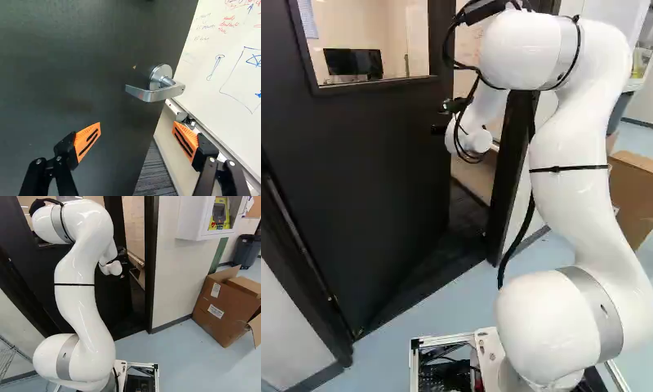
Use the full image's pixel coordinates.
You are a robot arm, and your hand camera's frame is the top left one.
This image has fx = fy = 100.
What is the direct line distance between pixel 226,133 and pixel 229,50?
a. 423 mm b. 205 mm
a
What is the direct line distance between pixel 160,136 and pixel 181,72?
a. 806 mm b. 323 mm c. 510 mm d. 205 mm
a
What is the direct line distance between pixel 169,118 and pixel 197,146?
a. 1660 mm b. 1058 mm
b
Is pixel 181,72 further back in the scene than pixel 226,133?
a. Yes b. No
a
